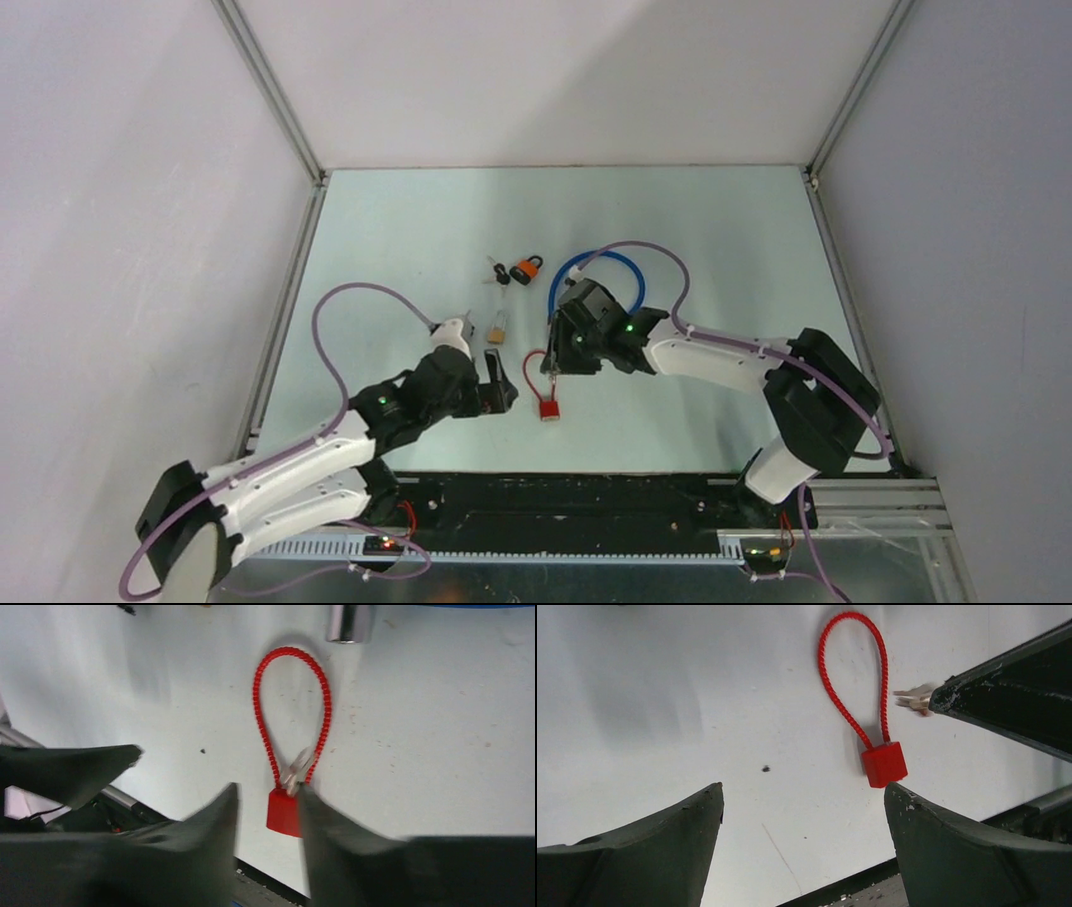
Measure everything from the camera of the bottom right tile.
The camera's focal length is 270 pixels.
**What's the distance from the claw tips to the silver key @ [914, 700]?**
The distance separating the silver key @ [914, 700] from the fingertips is 15.6 cm.

